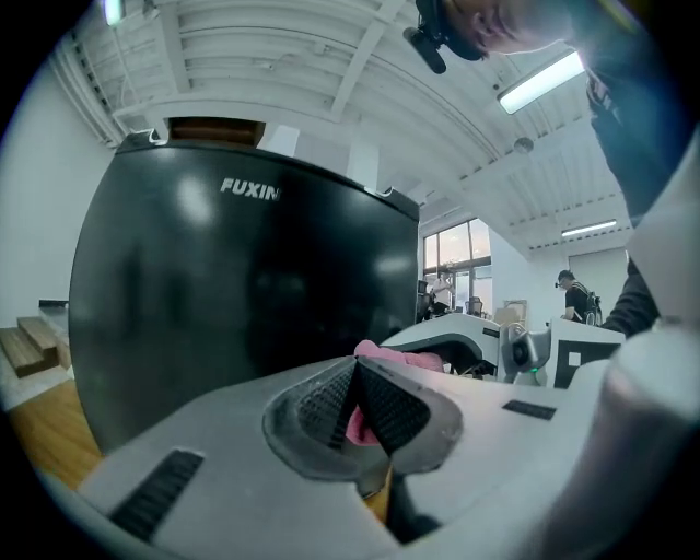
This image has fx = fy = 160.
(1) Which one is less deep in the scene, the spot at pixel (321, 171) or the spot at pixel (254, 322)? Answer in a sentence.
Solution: Weighing the spot at pixel (321, 171) against the spot at pixel (254, 322) for camera distance, the nearer is the spot at pixel (254, 322).
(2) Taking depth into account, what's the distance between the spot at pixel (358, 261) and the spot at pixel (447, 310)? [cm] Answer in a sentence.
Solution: The 3D distance between the spot at pixel (358, 261) and the spot at pixel (447, 310) comes to 360.4 centimetres.
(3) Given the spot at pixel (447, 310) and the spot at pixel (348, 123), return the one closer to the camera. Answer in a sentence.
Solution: Looking at the spot at pixel (447, 310) and the spot at pixel (348, 123), what sits nearer the lens is the spot at pixel (348, 123).
